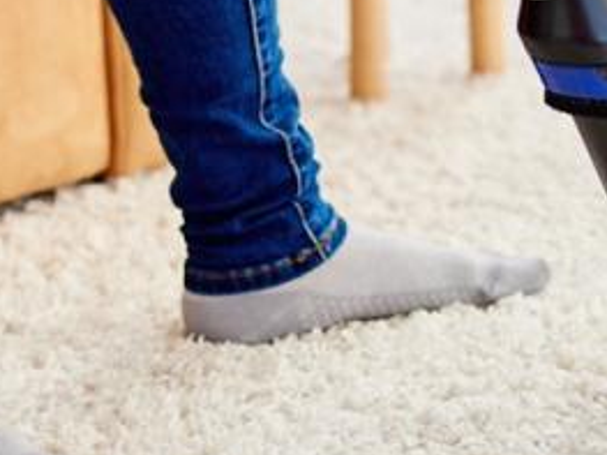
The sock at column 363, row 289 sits 6 ft from the camera.
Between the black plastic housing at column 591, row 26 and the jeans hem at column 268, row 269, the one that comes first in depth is the black plastic housing.
